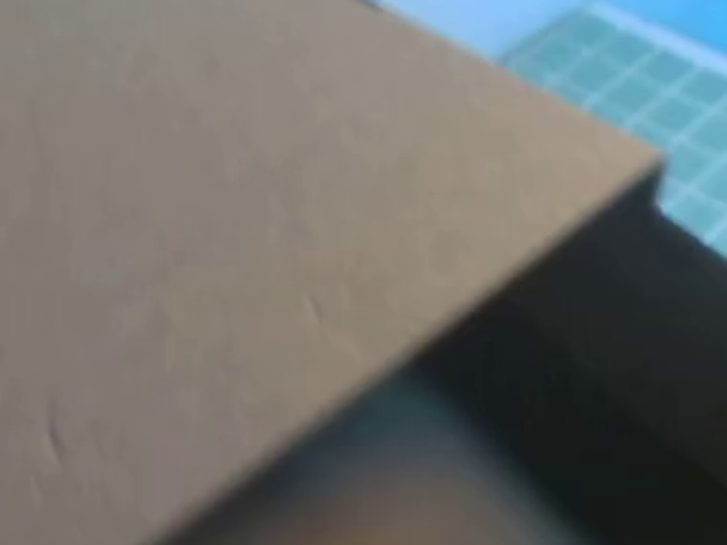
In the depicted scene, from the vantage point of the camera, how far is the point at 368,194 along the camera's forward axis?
0.411 metres

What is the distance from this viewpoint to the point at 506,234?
1.296ft

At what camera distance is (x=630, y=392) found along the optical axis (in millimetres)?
596

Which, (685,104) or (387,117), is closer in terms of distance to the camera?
(387,117)

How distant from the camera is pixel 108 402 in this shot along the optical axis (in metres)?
0.348

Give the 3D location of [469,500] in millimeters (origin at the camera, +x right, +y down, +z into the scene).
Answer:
(53, 114, 570)

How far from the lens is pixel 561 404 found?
60.9cm

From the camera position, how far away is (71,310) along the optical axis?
375mm

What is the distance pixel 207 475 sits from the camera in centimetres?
32.9

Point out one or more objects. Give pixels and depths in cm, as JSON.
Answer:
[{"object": "flat brown outer sleeve", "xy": [171, 228], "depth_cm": 40.1}]

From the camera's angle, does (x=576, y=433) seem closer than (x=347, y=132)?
No

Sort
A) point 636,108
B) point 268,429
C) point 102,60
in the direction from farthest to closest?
point 636,108
point 102,60
point 268,429

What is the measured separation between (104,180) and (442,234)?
0.404ft

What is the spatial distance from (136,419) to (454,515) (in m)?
0.259

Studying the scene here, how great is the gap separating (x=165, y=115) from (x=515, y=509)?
10.27 inches

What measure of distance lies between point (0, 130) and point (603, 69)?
23.35 inches

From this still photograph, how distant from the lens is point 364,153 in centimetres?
42.6

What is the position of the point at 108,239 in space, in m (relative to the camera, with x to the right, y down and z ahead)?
(-0.087, -0.011, 0.398)
